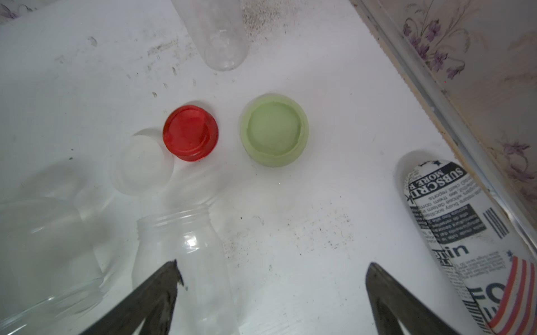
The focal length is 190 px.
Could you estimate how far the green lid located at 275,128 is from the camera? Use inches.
Depth: 8.8 in.
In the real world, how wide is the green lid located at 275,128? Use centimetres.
About 7.9 cm.
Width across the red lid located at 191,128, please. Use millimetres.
My estimate is 64 mm.
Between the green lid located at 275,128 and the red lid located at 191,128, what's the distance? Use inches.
They're about 3.9 in apart.
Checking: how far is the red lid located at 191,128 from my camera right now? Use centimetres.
I'd estimate 22.1 cm.
